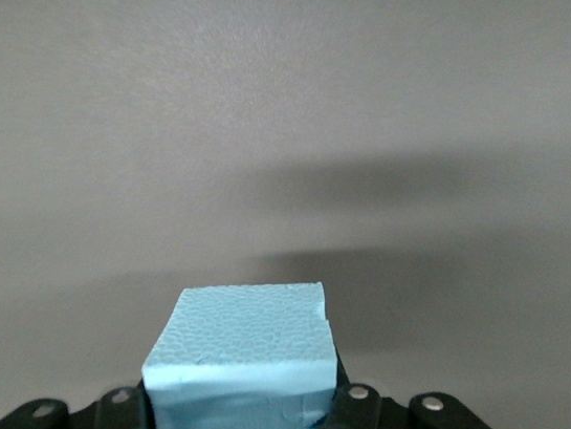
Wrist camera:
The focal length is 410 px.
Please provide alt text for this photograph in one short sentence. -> A light blue block sits between black gripper parts in front of a plain grey surface.
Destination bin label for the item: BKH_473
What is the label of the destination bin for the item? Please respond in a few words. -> BKH_473
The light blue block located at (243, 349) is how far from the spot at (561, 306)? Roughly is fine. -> around 9 inches
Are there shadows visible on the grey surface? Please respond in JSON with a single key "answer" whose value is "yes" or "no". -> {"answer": "yes"}
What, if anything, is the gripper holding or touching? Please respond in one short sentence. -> The gripper is holding a light blue block with a textured top.
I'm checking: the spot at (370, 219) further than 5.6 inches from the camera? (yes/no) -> yes
